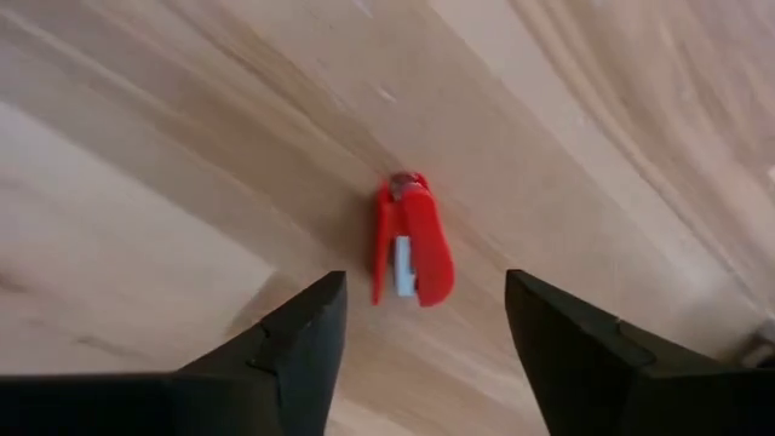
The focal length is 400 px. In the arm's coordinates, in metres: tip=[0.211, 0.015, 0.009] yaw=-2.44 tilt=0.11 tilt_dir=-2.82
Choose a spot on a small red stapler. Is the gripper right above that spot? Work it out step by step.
Small red stapler: at (412, 247)
Spot straight below the gripper: (422, 256)
Error right in the image ~ -0.003 m
Error up in the image ~ 0.003 m
Image right, in the arm's axes = (cos(yaw), sin(yaw)) = (cos(-2.44), sin(-2.44)) = (-0.764, -0.645)
Image up, in the arm's axes = (-sin(yaw), cos(yaw)) = (0.645, -0.764)
Move = error right * image right + error up * image up = -0.003 * (-0.764, -0.645) + 0.003 * (0.645, -0.764) = (0.004, 0.000) m
Goal = tip + move = (0.211, 0.015) + (0.004, 0.000) = (0.215, 0.015) m
Length of the move = sqrt(0.004**2 + 0.000**2) = 0.004 m
Lined up (within 0.02 m)? 0.004 < 0.02, so yes
